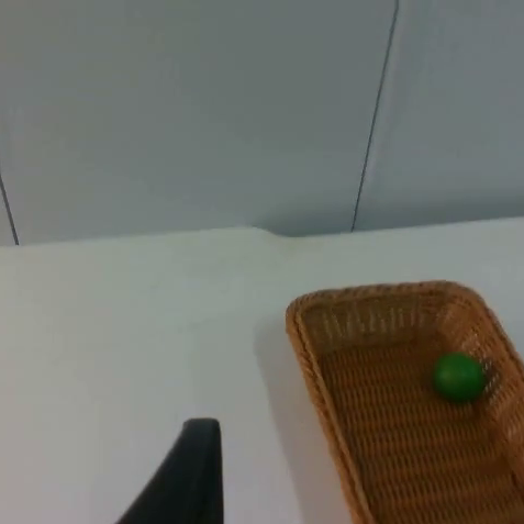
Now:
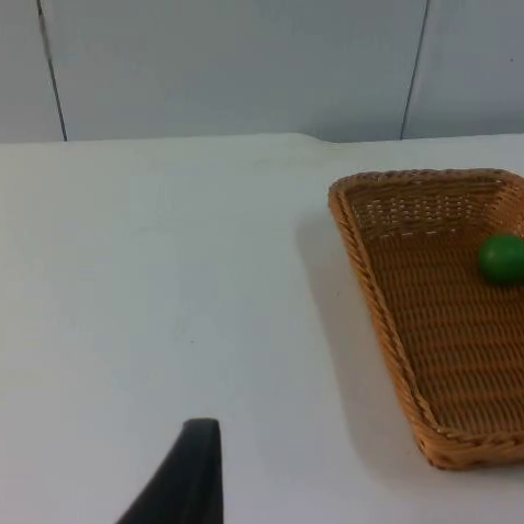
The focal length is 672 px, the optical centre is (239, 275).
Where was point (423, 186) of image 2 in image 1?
[377, 301]
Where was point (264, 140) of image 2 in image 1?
[219, 236]
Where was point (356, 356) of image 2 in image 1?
[319, 488]
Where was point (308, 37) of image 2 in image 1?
[259, 142]
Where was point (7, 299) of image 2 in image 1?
out of view
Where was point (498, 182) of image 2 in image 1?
[448, 296]
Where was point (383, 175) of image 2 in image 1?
[339, 292]
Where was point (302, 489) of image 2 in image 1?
out of view
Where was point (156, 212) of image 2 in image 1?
[114, 326]
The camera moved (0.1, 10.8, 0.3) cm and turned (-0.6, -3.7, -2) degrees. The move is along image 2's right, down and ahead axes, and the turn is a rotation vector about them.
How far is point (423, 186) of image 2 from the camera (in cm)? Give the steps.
In image 1: (377, 301)
Lens distortion: small
With the camera's turn undone = (377, 301) rotated by (0.6, 3.7, 2) degrees = (422, 300)
Shift in y = 300 - 186 = 114 px
Pixels from centre = 300 - 275 = 25 px
Depth = (focal length · move down - pixels from centre · move ahead) / shift = (672 · 10.8 - 25 · 0.3) / 114 = (7257.6 - 7.5) / 114 = 7250.1 / 114 = 63.6 cm
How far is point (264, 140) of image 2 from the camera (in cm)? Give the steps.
In image 1: (219, 236)
Lens distortion: small
With the camera's turn undone = (219, 236) rotated by (0.6, 3.7, 2) degrees = (264, 229)
Shift in y = 229 - 140 = 89 px
Pixels from centre = 229 - 275 = -46 px
Depth = (focal length · move down - pixels from centre · move ahead) / shift = (672 · 10.8 - (-46) · 0.3) / 89 = (7257.6 - (-13.8)) / 89 = 7271.4 / 89 = 81.7 cm
